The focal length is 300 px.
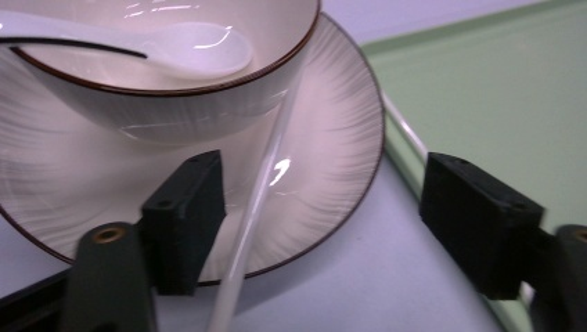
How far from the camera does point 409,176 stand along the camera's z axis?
18.0cm

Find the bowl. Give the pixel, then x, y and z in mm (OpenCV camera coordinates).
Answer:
[172, 104], at (-37, -19, 91)

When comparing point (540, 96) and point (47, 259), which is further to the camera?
point (540, 96)

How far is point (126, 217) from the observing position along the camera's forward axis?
0.137 metres

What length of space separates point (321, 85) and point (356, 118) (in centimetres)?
3.4

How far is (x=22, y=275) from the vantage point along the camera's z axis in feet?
0.410

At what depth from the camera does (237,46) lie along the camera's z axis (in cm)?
16.6

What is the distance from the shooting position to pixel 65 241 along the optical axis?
0.368 ft

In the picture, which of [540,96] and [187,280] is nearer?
[187,280]

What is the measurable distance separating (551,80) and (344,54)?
7.69 inches

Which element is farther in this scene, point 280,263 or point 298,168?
point 298,168

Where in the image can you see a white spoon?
[180,47]

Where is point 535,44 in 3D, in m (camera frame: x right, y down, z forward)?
(0.216, -0.109, 0.267)

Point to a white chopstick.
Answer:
[259,201]

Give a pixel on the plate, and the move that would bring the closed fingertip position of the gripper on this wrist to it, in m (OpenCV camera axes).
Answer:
(332,166), offset (0.011, -0.002, 0.050)

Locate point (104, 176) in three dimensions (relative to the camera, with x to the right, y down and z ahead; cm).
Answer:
(-9.1, 0.5, 14.3)

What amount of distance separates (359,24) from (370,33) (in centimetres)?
1.2

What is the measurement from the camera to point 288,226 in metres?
0.140

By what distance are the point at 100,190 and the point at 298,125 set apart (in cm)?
10.7

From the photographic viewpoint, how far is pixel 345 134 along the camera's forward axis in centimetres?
16.9

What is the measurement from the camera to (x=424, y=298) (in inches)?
6.02
